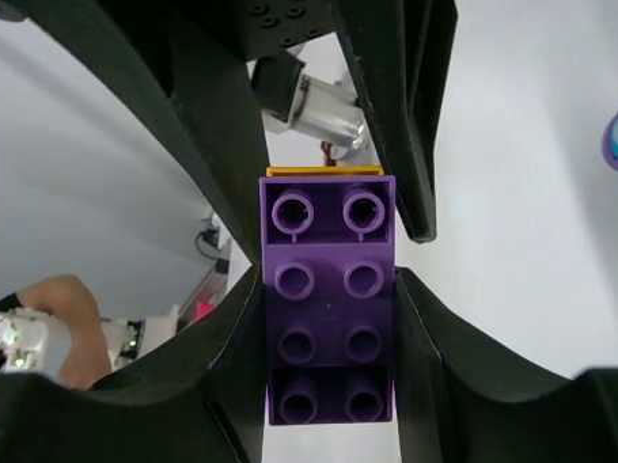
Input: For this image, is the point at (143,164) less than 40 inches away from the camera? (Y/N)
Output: N
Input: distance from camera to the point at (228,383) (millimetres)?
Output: 83 millimetres
